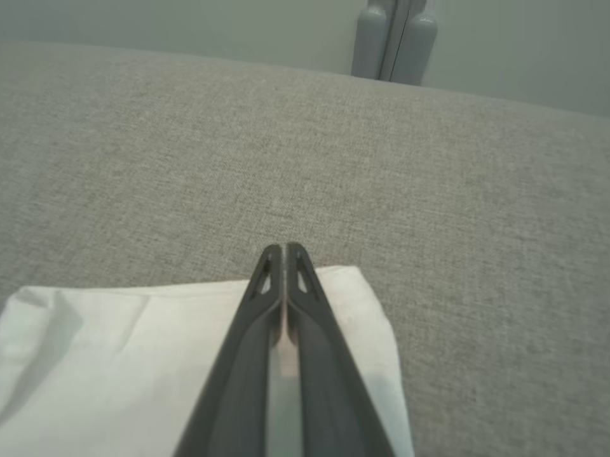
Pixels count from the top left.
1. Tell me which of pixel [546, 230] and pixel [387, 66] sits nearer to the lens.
It looks like pixel [546, 230] is nearer.
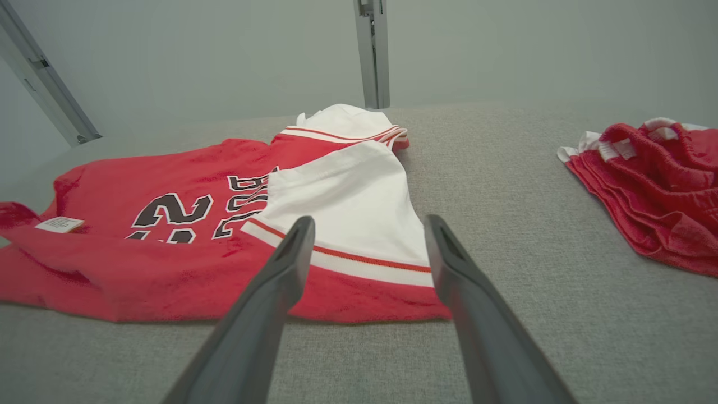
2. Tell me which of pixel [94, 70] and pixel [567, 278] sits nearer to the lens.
It looks like pixel [567, 278] is nearer.
